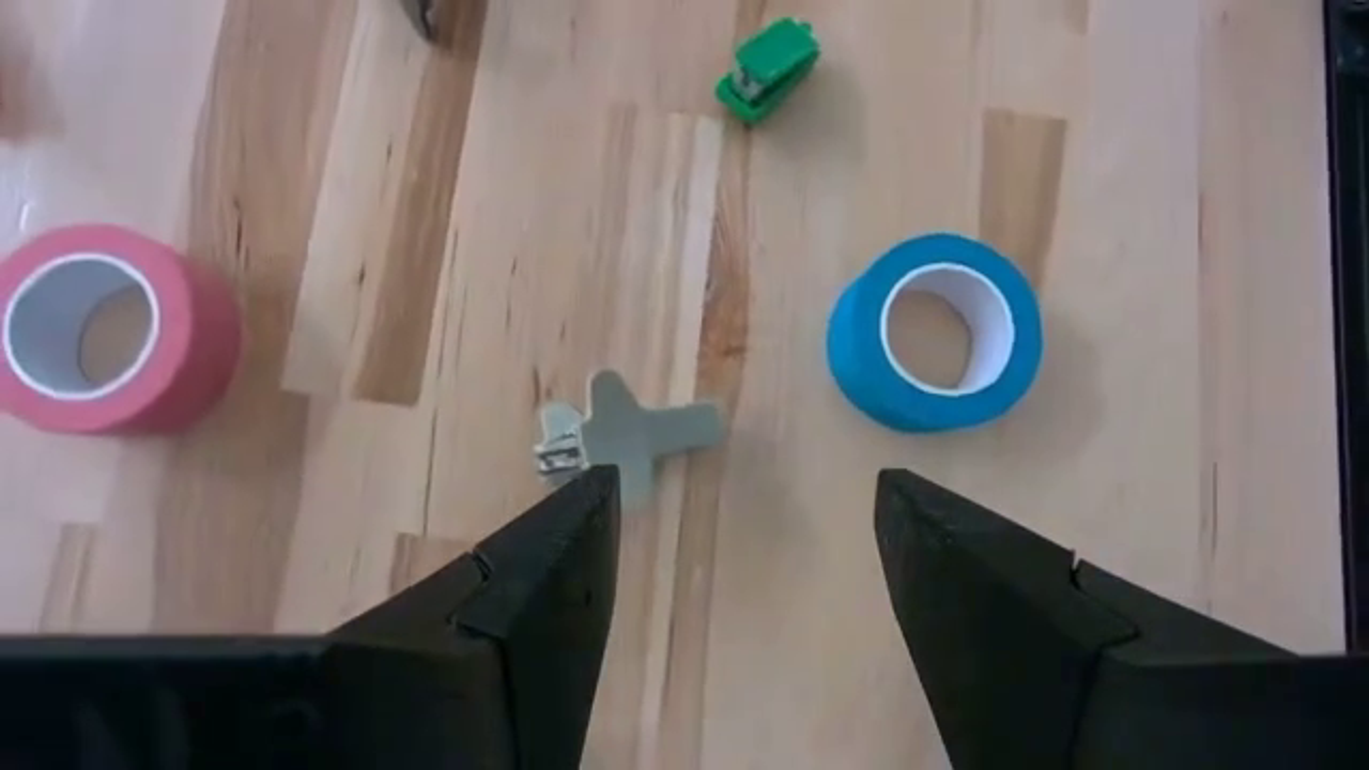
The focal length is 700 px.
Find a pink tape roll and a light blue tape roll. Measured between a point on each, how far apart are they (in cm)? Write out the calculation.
Pink tape roll: at (82, 264), depth ≈ 20.1 cm
Light blue tape roll: at (944, 266), depth ≈ 21.7 cm
Difference across the image ≈ 25.9 cm
Depth difference = 21.7 - 20.1 = 1.6 cm
Total distance = sqrt(difference across the image^2 + depth difference^2) = sqrt(25.9^2 + 1.6^2) = 25.9 cm
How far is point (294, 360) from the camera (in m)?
0.22
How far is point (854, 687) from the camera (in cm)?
22.2
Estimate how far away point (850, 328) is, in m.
0.22
